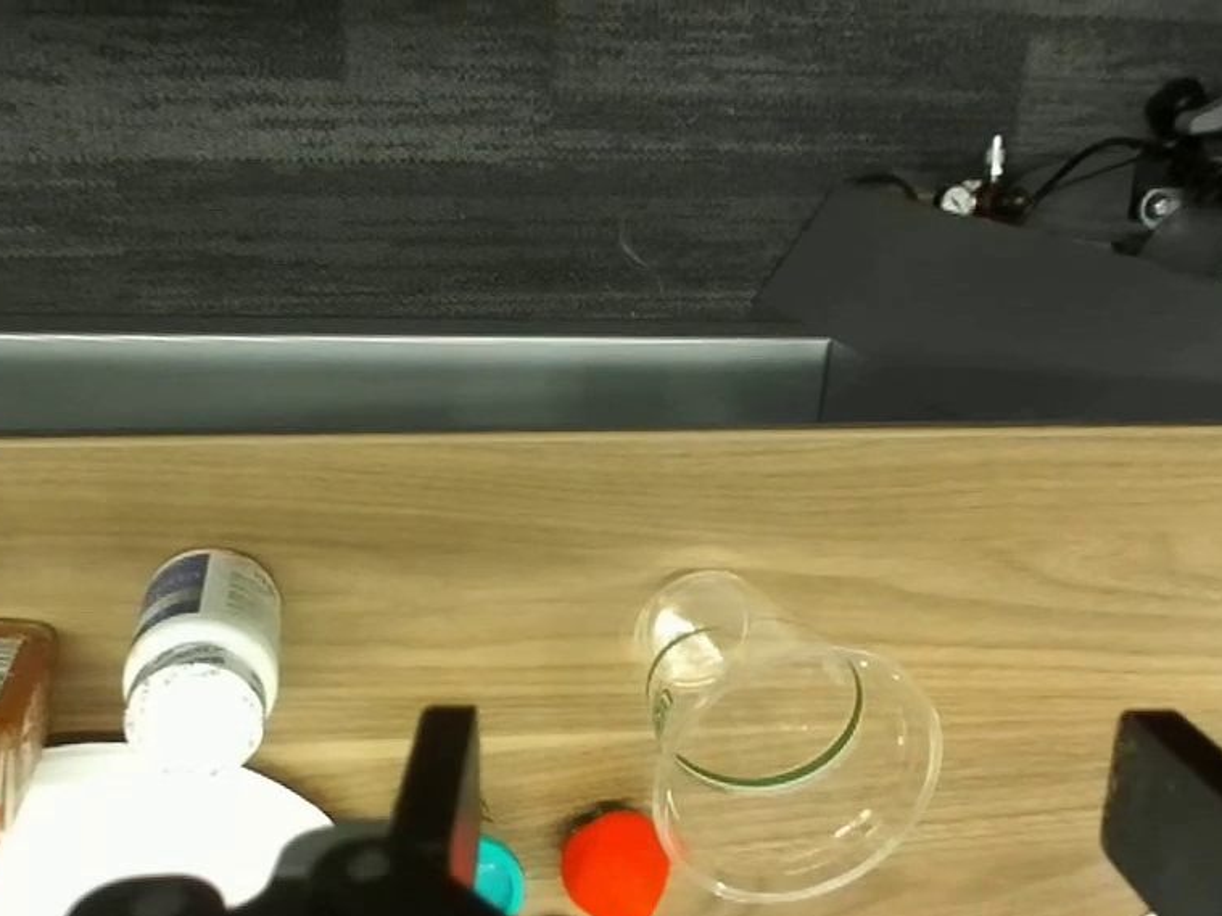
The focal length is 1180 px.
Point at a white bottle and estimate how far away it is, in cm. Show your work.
Pixel: (202, 662)
Edges: (128, 658), (278, 662)
Apparent span = √((278 − 128)² + (662 − 658)²) = 150 px
Actual span ≈ 4.3 cm
Depth = focal length × actual span / apparent span = 1180 × 4.3 / 150 = 33.8 cm
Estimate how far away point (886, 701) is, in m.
0.501
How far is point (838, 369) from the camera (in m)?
1.264
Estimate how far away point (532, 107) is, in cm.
138.8
